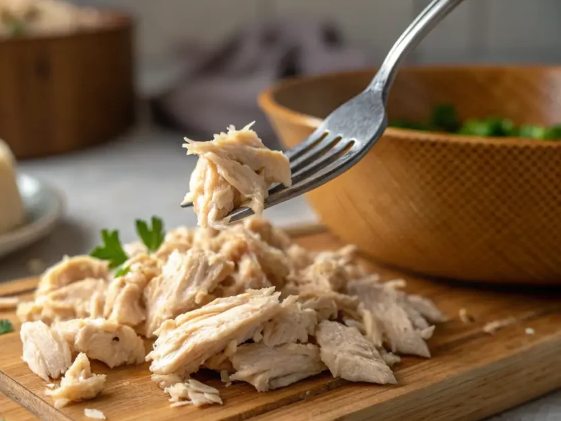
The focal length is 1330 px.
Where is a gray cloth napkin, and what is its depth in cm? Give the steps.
Pixel: (248, 76)
Edge pixels: (155, 117), (339, 36)
Apparent size = √((339 - 155)² + (117 - 36)²) = 201 px
Real size ≈ 14.2 cm
Depth = focal length × real size / apparent size = 1330 × 14.2 / 201 = 94.0 cm
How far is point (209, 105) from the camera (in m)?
0.91
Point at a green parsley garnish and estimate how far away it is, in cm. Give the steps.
Pixel: (117, 249)
Edge pixels: (94, 257), (162, 227)
Apparent size = √((162 - 94)² + (257 - 227)²) = 74 px
Real size ≈ 3.0 cm
Depth = focal length × real size / apparent size = 1330 × 3.0 / 74 = 53.9 cm
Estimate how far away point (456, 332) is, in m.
0.51
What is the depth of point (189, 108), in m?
0.93
